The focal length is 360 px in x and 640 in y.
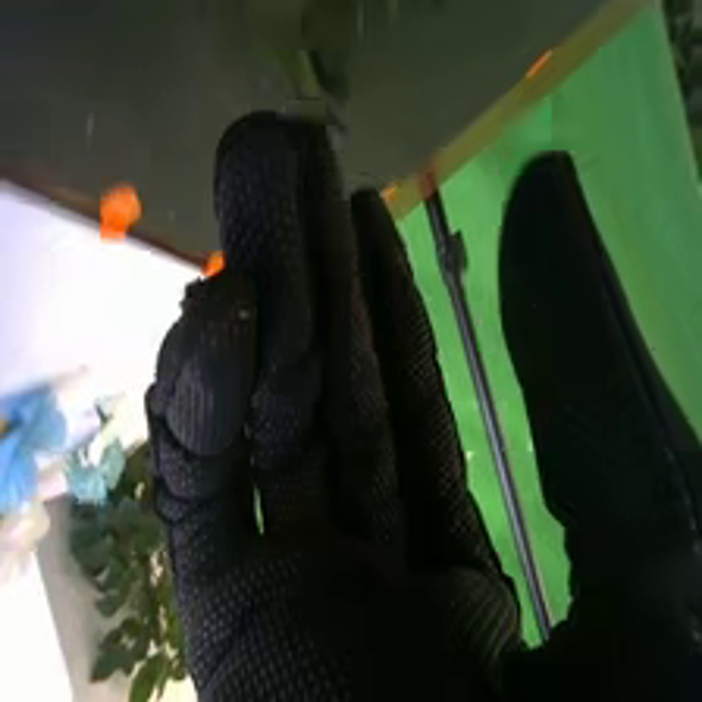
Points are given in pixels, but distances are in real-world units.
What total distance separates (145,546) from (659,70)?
11.028ft

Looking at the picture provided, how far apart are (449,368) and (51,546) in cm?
267.0

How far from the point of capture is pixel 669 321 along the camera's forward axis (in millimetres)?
1149

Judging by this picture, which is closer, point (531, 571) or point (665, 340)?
point (531, 571)

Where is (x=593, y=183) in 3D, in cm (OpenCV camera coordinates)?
(80.0, -31.1, 117.3)

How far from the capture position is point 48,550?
2315 millimetres

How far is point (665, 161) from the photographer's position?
44.36 inches

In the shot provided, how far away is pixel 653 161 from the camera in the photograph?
113.3cm

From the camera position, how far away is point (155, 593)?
276.7 cm

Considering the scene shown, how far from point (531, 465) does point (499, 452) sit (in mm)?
937

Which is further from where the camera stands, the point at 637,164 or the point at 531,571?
the point at 637,164

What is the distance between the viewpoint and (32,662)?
2247 millimetres

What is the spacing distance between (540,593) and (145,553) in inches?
119.16

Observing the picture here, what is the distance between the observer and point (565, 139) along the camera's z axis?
1189 mm

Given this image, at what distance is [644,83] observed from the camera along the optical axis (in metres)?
1.127

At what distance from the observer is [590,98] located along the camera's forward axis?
1162mm

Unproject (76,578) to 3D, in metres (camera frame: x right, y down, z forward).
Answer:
(-1.905, 0.887, 2.407)

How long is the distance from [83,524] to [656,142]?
3364 mm

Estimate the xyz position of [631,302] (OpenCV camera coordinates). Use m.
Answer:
(0.922, -0.086, 1.167)

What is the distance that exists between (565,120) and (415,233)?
1.772 feet
